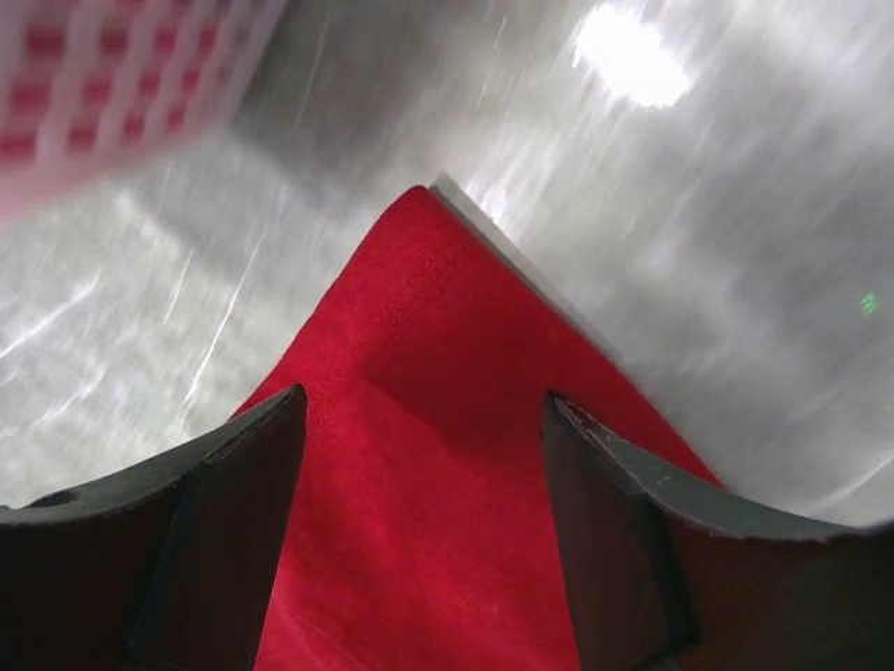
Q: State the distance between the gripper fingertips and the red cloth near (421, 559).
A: Approx. 0.067 meters
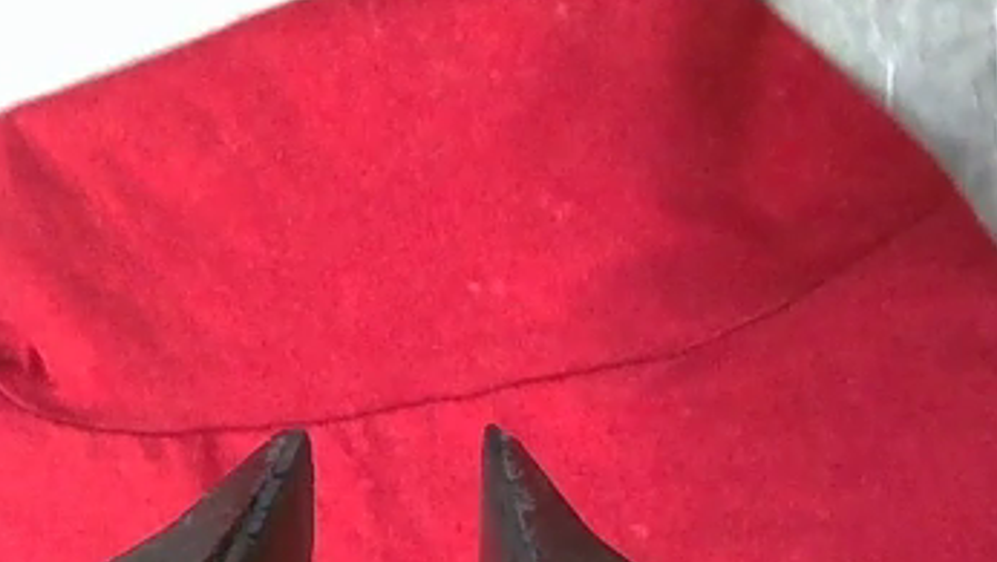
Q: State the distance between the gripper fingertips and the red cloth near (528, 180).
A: Approx. 0.084 meters
